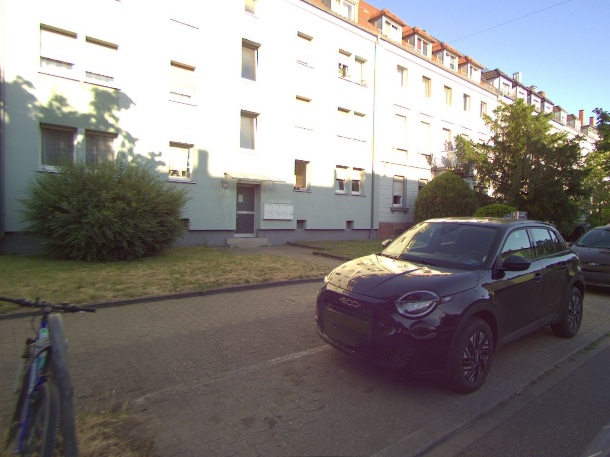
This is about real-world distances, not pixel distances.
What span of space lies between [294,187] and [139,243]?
321 inches

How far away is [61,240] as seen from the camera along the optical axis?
382 inches

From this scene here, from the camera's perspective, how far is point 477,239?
19.5 ft

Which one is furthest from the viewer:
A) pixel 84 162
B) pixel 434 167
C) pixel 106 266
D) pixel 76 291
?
pixel 434 167

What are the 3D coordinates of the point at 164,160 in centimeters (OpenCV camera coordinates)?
(-488, -228, 1349)

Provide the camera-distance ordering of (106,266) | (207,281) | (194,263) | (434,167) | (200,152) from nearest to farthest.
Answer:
(207,281), (106,266), (194,263), (200,152), (434,167)

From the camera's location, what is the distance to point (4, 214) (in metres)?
10.9

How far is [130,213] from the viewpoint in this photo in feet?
32.8

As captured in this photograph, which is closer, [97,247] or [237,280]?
[237,280]

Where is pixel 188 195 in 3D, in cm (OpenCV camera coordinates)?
(-425, -116, 1405)

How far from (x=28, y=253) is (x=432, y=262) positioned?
11.6 meters

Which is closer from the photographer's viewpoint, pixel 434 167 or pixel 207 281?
pixel 207 281

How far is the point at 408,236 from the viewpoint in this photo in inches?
196

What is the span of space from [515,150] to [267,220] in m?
15.2

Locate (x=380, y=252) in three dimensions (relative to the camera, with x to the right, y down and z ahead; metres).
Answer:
(0.97, 0.29, 4.79)

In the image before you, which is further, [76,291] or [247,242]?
[247,242]

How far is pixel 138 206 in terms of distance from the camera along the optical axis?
10172 mm

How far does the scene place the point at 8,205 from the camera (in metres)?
11.0

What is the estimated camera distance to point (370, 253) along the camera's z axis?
4628 millimetres

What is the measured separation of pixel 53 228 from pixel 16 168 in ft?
8.97

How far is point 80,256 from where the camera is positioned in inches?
375

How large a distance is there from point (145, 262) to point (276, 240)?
7.72 metres

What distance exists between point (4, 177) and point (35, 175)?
691 mm
